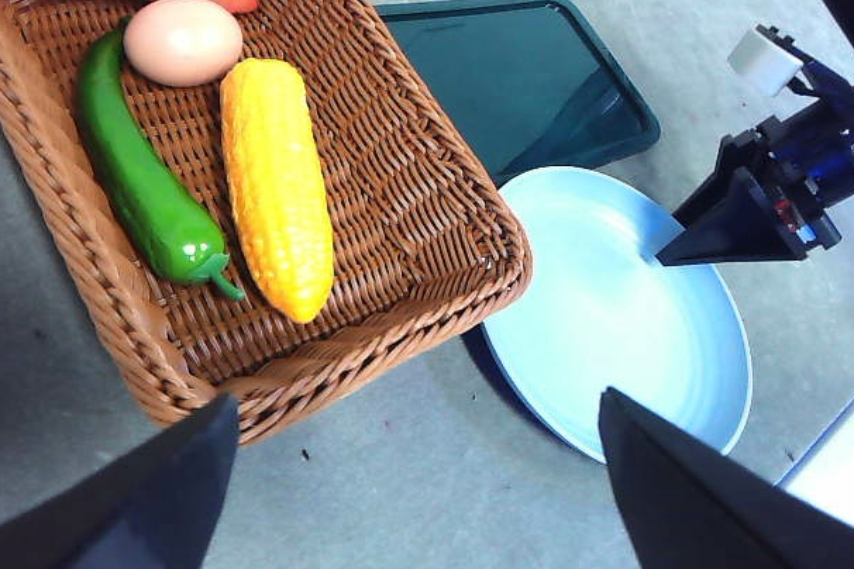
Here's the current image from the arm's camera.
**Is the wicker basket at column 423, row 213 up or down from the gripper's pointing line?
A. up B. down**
B. down

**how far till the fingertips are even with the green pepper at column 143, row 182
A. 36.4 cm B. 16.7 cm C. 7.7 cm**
B. 16.7 cm

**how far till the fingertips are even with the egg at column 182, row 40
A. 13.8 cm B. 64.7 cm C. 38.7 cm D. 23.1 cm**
D. 23.1 cm

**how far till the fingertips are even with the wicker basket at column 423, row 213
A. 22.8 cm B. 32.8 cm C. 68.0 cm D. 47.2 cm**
A. 22.8 cm

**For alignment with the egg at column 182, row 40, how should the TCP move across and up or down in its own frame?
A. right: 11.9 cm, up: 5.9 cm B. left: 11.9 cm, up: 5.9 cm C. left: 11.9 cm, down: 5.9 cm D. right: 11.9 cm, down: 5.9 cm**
B. left: 11.9 cm, up: 5.9 cm

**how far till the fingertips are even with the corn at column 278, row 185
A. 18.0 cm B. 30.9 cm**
A. 18.0 cm

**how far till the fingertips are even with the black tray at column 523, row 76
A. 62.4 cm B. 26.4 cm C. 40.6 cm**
C. 40.6 cm

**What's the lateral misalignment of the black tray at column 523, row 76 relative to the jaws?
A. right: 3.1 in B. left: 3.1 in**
A. right: 3.1 in

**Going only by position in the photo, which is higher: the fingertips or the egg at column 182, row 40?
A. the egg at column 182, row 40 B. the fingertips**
A. the egg at column 182, row 40

